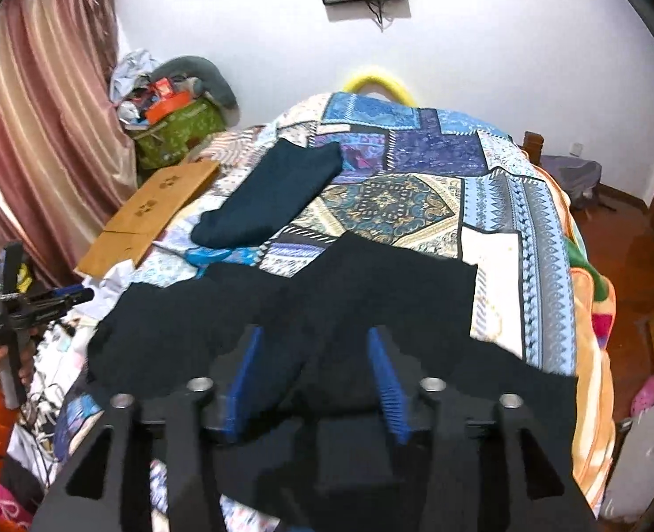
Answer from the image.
How far does the patchwork quilt seen at (489, 203) sit from the black fabric pants seen at (366, 308)? Roughly is fine. Write numbers in words. twenty-eight centimetres
Has the black fabric pants seen at (366, 308) got more than 12 centimetres of space between it and the camera? Yes or no? yes
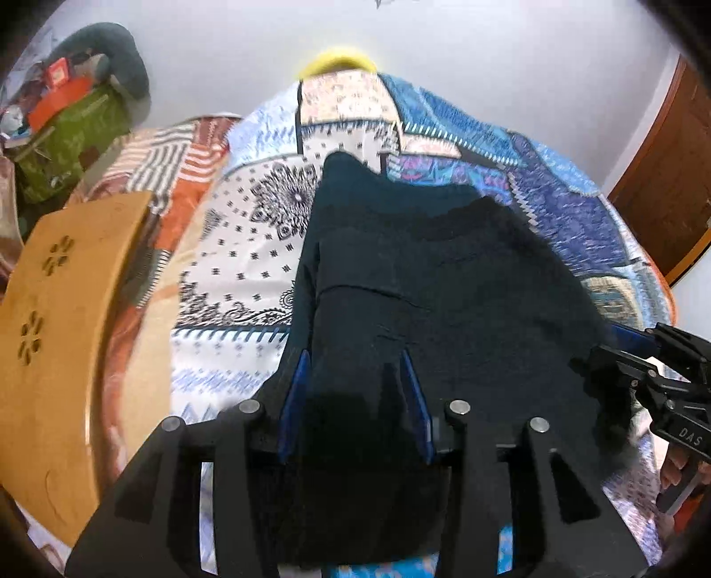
How far does the patchwork bedspread seen at (249, 249) sit from the spot at (441, 424)? Roughly is fine. Write numbers in words. twenty-two centimetres
Has the spot at (228, 368) got more than 34 centimetres of space between it and the camera? Yes or no? no
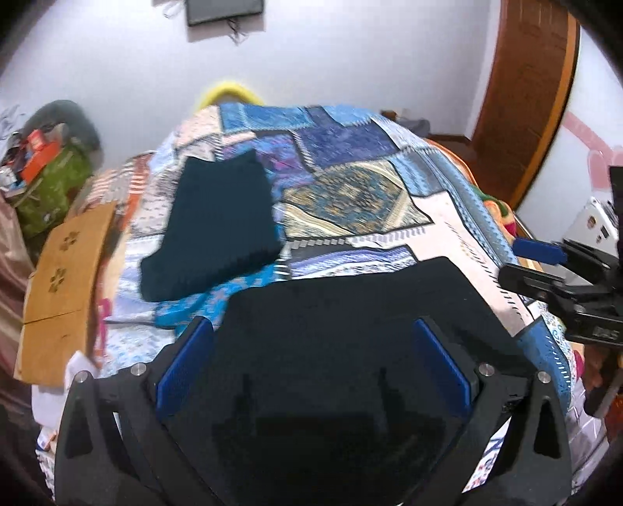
How far does the black pants seen at (350, 311) sit from the patchwork bedspread seen at (350, 194)? Roughly is fine. Write numbers in words. twenty-three centimetres
Has the folded dark garment seen at (218, 230) got more than 70 centimetres of space between it and the camera? Yes or no? no
